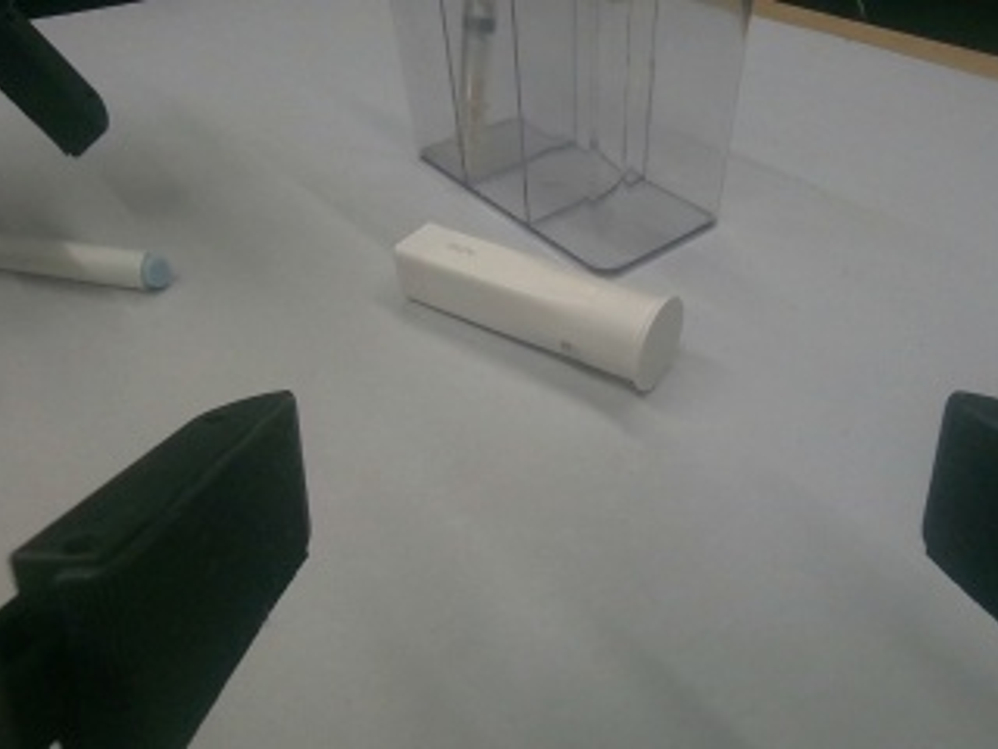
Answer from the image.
How wide is the short white tube at [584, 319] from the gripper's point of view?
Answer: ~2.3cm.
what is distance of the short white tube at [584, 319] to the camera
Answer: ~18.0cm.
How long is the short white tube at [584, 319] please?
Answer: ~8.9cm.
